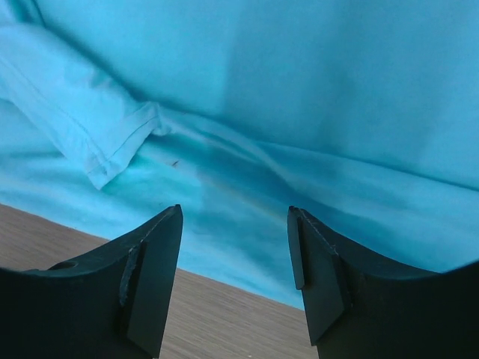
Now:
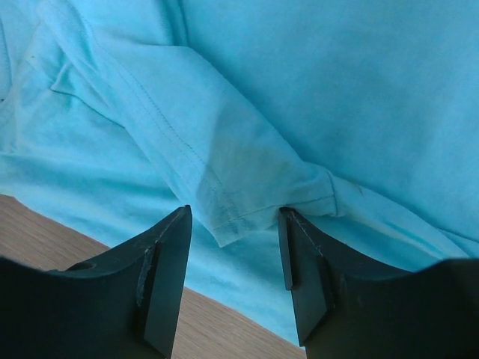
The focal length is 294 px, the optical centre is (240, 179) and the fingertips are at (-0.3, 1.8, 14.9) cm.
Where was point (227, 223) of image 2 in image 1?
[98, 167]
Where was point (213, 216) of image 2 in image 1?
[86, 162]
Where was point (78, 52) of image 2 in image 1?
out of view
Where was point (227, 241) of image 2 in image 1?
[101, 181]
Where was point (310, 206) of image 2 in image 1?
[140, 131]
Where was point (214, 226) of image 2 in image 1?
[88, 171]
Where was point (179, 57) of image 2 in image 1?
[27, 31]
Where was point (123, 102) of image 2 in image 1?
[6, 80]
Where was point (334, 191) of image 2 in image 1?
[156, 114]
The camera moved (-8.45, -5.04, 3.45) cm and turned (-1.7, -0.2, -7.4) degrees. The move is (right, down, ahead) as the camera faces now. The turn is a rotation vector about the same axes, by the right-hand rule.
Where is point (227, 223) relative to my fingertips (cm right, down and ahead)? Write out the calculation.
Same point in image 1: (98, 167)
Lens distortion: small
With the camera's turn undone = (98, 167) rotated by (1.7, 0.2, 7.4) degrees = (102, 140)
Disparity in x = 102 - 227 = -125 px
Pixels from centre = 102 - 240 = -138 px
Depth = (focal length · move right - pixels from centre · move ahead) / disparity = (294 · (-8.45) - (-138) · 3.45) / (-125) = (-2484.3 - (-476.1)) / (-125) = -2008.2 / (-125) = 16.1 cm
Right of the camera = (x - centre x) · depth / focal length = (227 - 240) · 16.1 / 294 = -0.7 cm
Down from the camera = (y - centre y) · depth / focal length = (223 - 179) · 16.1 / 294 = 2.4 cm
From the fingertips = (right, down, depth) - fingertips = (-0.7, 2.4, 16.1) - (-0.3, 1.8, 14.9) = (-0.4, 0.6, 1.2) cm
Between the fingers? maybe
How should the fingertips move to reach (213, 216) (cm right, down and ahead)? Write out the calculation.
Same point in image 1: (86, 162)
Lens distortion: small
With the camera's turn undone = (86, 162) rotated by (1.7, 0.2, 7.4) degrees = (91, 134)
Disparity in x = 91 - 213 = -122 px
Pixels from centre = 91 - 240 = -149 px
Depth = (focal length · move right - pixels from centre · move ahead) / disparity = (294 · (-8.45) - (-149) · 3.45) / (-122) = (-2484.3 - (-514.05)) / (-122) = -1970.25 / (-122) = 16.1 cm
Right of the camera = (x - centre x) · depth / focal length = (213 - 240) · 16.1 / 294 = -1.5 cm
Down from the camera = (y - centre y) · depth / focal length = (216 - 179) · 16.1 / 294 = 2.0 cm
From the fingertips = (right, down, depth) - fingertips = (-1.5, 2.0, 16.1) - (-0.3, 1.8, 14.9) = (-1.2, 0.2, 1.2) cm
Between the fingers? maybe
